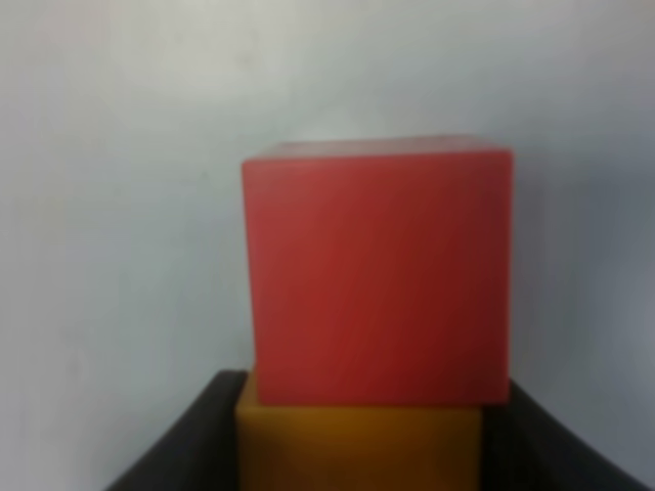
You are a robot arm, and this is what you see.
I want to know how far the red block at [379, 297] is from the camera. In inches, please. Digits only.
3.6

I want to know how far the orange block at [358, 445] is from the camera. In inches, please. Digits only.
3.9

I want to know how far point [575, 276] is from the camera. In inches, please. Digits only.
5.1

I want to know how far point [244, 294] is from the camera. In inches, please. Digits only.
5.2

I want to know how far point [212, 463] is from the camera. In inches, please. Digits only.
3.5

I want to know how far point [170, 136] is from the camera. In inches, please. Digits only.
4.9

